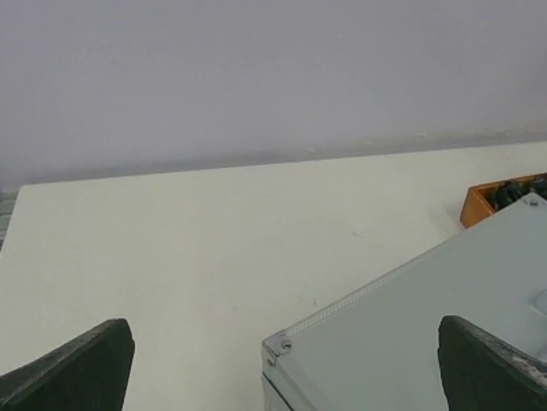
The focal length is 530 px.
Gripper needs to go left or right to reach the lid @ [529, 275]?
Should be right.

Along the line the hand is pointing, how far ahead of the fingertips does the lid @ [529, 275] lie?
The lid @ [529, 275] is 130mm ahead.

